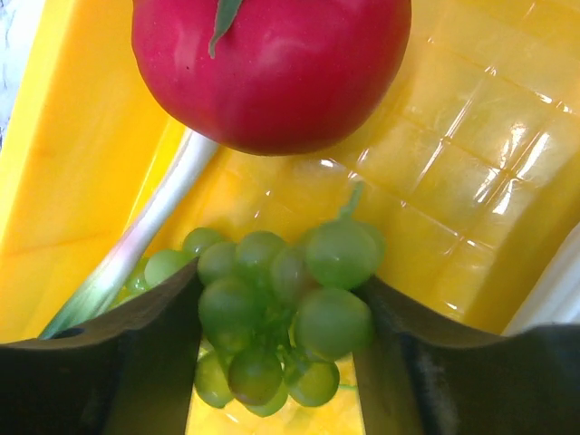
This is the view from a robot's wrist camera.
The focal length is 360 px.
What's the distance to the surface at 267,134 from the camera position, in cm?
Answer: Somewhere near 9.9 cm.
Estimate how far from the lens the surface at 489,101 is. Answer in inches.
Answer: Maybe 5.0 in.
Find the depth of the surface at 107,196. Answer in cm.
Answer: Its depth is about 15.4 cm.
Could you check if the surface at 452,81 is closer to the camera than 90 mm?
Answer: no
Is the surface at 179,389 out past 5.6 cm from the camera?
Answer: yes
